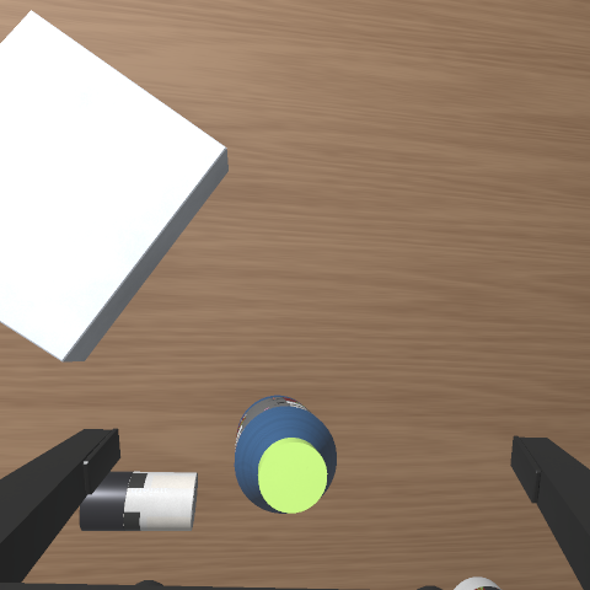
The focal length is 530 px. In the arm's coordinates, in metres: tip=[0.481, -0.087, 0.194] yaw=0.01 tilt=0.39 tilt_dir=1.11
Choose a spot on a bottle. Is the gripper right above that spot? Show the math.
Bottle: at (284, 455)
Where the gripper would land: (269, 386)
Error right in the picture ≈ 0.002 m
Error up in the picture ≈ -0.022 m
Picture right, in the arm's axes = (cos(yaw), sin(yaw)) = (cos(0.01), sin(0.01)) = (1.000, 0.010)
Picture up, in the arm's axes = (-sin(yaw), cos(yaw)) = (-0.010, 1.000)
Move = error right * picture right + error up * picture up = 0.002 * (1.000, 0.010) + (-0.022) * (-0.010, 1.000) = (0.002, -0.022) m
Target = tip + move = (0.481, -0.087) + (0.002, -0.022) = (0.483, -0.109) m
Length of the move = sqrt(0.002^2 + (-0.022)^2) = 0.022 m
Lined up (within 0.02 m)? 0.022 >= 0.02, so no
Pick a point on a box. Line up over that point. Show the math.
Box: at (65, 188)
Where the gripper would land: (269, 386)
Error right in the picture ≈ -0.121 m
Error up in the picture ≈ 0.113 m
Picture right, in the arm's axes = (cos(yaw), sin(yaw)) = (cos(0.01), sin(0.01)) = (1.000, 0.010)
Picture up, in the arm's axes = (-sin(yaw), cos(yaw)) = (-0.010, 1.000)
Move = error right * picture right + error up * picture up = -0.121 * (1.000, 0.010) + 0.113 * (-0.010, 1.000) = (-0.122, 0.112) m
Target = tip + move = (0.481, -0.087) + (-0.122, 0.112) = (0.359, 0.025) m
Length of the move = sqrt((-0.122)^2 + 0.112^2) = 0.166 m
Lined up to begin with (within 0.02 m)? 0.166 >= 0.02, so no
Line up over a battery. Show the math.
Battery: at (141, 502)
Where the gripper would land: (269, 386)
Error right in the picture ≈ -0.072 m
Error up in the picture ≈ -0.063 m
Picture right, in the arm's axes = (cos(yaw), sin(yaw)) = (cos(0.01), sin(0.01)) = (1.000, 0.010)
Picture up, in the arm's axes = (-sin(yaw), cos(yaw)) = (-0.010, 1.000)
Move = error right * picture right + error up * picture up = -0.072 * (1.000, 0.010) + (-0.063) * (-0.010, 1.000) = (-0.071, -0.064) m
Target = tip + move = (0.481, -0.087) + (-0.071, -0.064) = (0.410, -0.151) m
Length of the move = sqrt((-0.071)^2 + (-0.064)^2) = 0.096 m
Lined up to begin with (within 0.02 m)? 0.096 >= 0.02, so no
